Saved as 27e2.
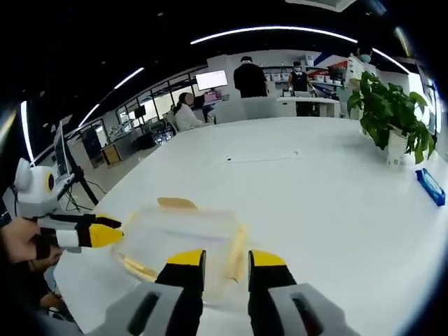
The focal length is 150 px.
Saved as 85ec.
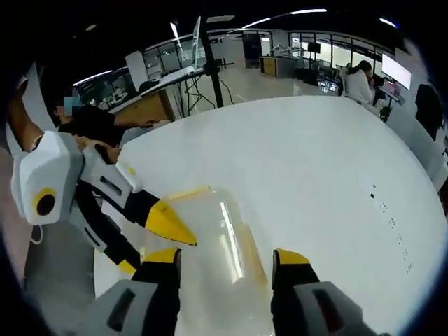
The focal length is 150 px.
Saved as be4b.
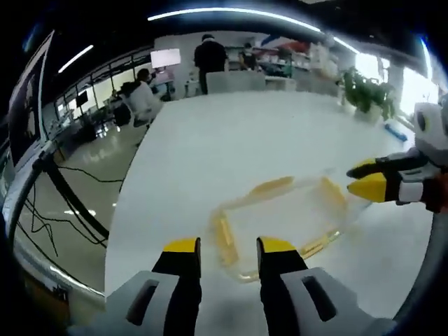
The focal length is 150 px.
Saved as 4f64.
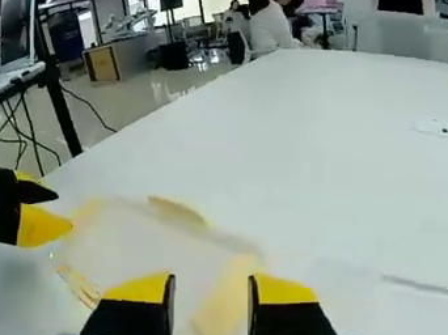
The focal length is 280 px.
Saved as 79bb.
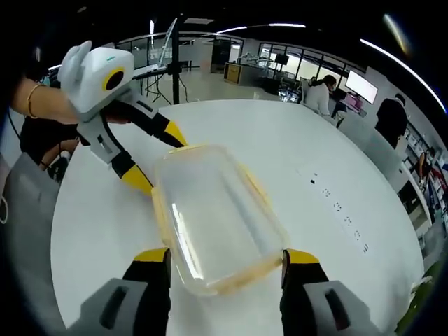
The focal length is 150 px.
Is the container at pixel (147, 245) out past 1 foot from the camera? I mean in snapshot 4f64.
Nope
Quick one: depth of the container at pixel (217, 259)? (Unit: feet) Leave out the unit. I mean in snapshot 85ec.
0.6
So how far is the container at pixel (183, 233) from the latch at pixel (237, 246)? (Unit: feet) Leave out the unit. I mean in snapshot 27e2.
0.3
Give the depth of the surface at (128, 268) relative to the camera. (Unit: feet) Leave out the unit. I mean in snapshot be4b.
0.4
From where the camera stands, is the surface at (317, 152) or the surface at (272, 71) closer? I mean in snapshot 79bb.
surface at (317, 152)
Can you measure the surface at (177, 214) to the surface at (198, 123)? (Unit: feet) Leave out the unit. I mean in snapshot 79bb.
1.0
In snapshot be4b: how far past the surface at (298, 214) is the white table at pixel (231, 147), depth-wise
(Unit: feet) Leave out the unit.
0.5
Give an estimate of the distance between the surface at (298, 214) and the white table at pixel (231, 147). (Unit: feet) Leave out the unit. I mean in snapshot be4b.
0.7
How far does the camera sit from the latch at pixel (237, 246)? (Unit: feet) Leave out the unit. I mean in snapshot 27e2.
0.7
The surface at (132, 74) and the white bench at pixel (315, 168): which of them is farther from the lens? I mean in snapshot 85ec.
surface at (132, 74)
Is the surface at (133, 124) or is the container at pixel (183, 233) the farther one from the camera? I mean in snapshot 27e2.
surface at (133, 124)
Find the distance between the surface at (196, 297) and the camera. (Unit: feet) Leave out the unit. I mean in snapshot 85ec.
0.5
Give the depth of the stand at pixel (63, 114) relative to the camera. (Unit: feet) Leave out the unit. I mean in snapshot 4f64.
1.9
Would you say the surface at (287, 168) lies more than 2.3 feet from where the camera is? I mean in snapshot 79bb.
Nope
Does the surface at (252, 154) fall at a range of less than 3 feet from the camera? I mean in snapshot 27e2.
Yep
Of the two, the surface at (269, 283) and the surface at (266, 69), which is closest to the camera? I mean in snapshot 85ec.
surface at (269, 283)
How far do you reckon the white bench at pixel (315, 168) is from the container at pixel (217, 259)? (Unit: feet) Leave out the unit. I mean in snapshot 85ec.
0.8
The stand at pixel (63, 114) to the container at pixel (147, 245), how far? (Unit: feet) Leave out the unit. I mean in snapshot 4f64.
1.7
